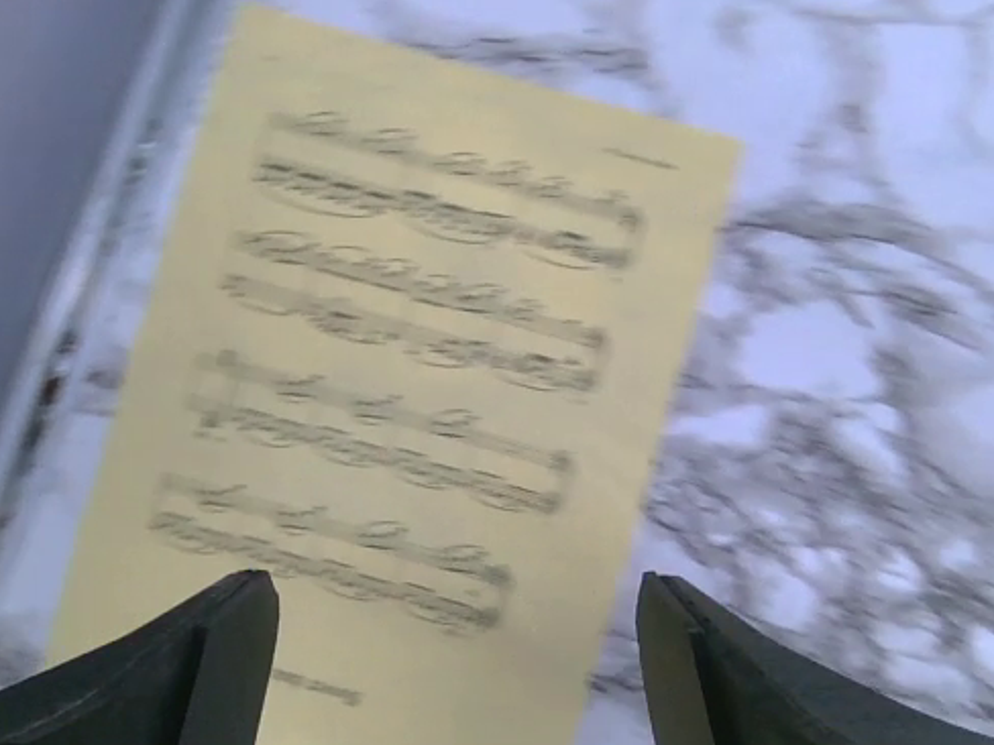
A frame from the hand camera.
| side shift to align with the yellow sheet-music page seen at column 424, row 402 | 0.8 inches left |
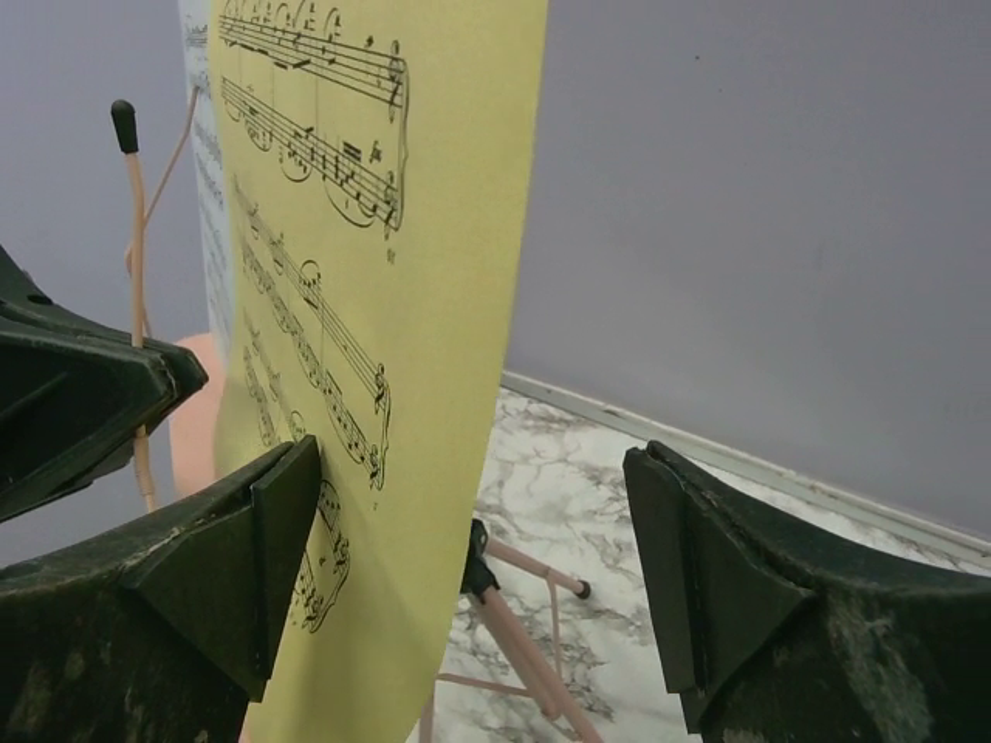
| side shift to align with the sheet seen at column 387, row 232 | 0.5 inches left |
